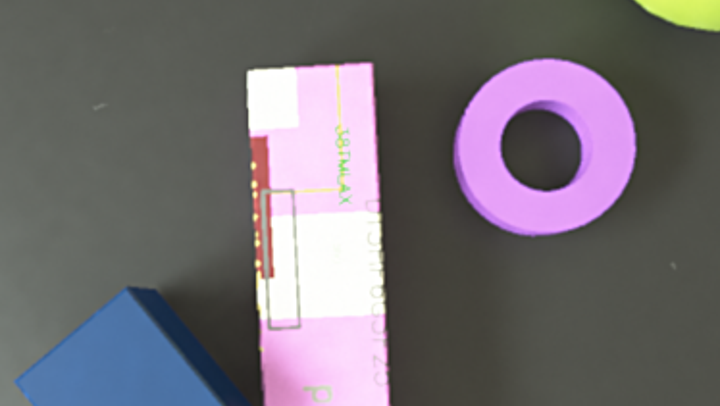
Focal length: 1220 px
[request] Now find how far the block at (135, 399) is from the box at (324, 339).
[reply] The real-world distance between the box at (324, 339) and the block at (135, 399) is approximately 67 mm.
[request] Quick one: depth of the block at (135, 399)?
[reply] From the lens, the block at (135, 399) is about 379 mm away.
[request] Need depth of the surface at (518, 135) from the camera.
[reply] In camera coordinates, the surface at (518, 135) has a depth of 452 mm.
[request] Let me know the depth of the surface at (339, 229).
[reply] From where the picture was taken, the surface at (339, 229) is about 410 mm away.
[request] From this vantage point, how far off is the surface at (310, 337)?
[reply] In this image, the depth of the surface at (310, 337) is roughly 406 mm.
